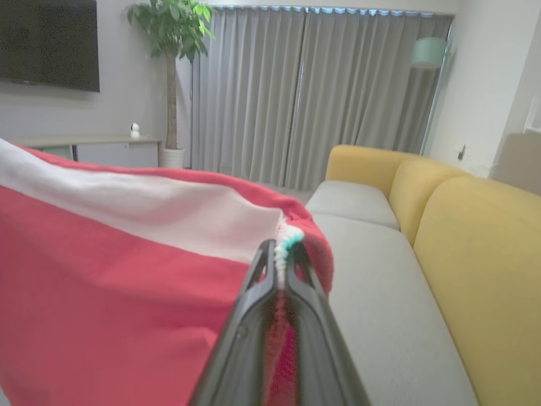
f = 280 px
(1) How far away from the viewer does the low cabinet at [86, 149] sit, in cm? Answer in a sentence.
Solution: The low cabinet at [86, 149] is at a depth of 217.2 cm.
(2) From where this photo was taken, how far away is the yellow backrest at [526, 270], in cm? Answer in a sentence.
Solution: The yellow backrest at [526, 270] lies at roughly 51.1 cm from the camera.
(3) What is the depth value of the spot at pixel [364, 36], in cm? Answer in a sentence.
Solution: From the viewpoint of this photo, the spot at pixel [364, 36] is 320.9 cm away.
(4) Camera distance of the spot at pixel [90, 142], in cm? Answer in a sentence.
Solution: Looking through the camera, the spot at pixel [90, 142] is about 219.3 cm away.
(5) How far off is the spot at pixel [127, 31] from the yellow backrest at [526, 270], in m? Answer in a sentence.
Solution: The vector from the yellow backrest at [526, 270] to the spot at pixel [127, 31] has a length of 3.437 m.
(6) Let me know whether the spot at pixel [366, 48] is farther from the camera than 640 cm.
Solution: nope
